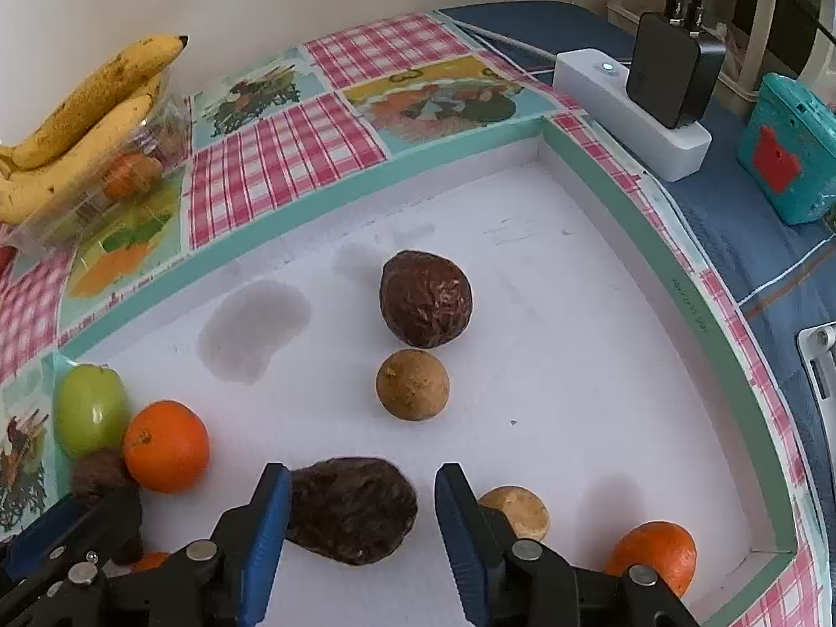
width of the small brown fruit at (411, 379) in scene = 26 mm
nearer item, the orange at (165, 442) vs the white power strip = the orange
